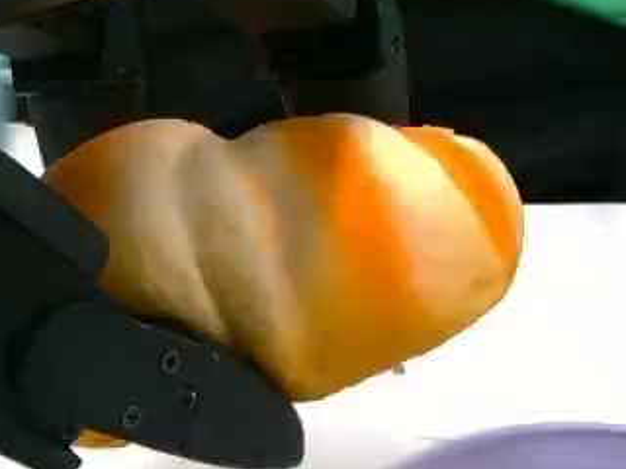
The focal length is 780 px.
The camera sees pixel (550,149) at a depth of 61 cm.
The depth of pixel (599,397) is 29 cm.
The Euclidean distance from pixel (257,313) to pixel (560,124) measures 55 cm.
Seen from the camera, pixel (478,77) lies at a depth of 62 cm.
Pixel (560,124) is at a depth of 61 cm.
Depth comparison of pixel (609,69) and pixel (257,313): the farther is pixel (609,69).
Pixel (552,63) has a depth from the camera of 60 cm.
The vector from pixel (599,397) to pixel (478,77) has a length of 38 cm.
